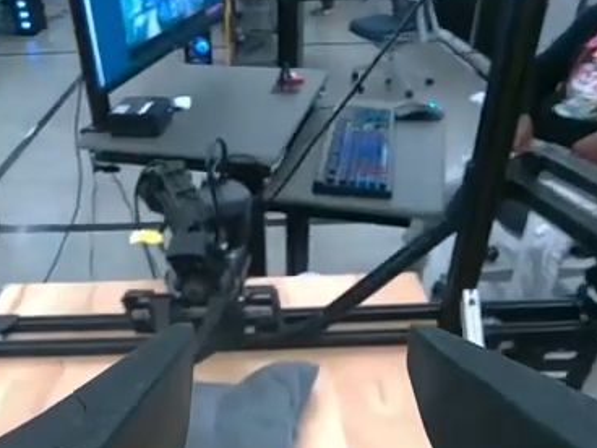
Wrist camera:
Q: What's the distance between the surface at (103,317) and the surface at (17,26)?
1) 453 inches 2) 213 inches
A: 2
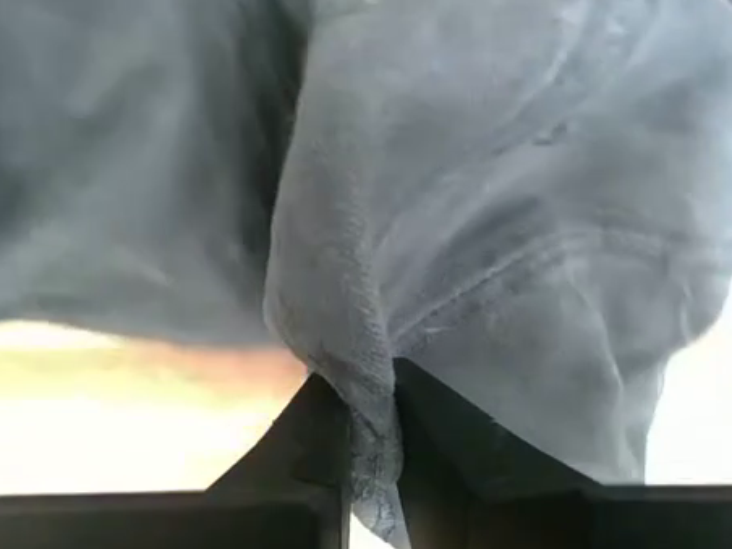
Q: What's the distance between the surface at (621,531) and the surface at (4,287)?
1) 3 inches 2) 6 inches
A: 2
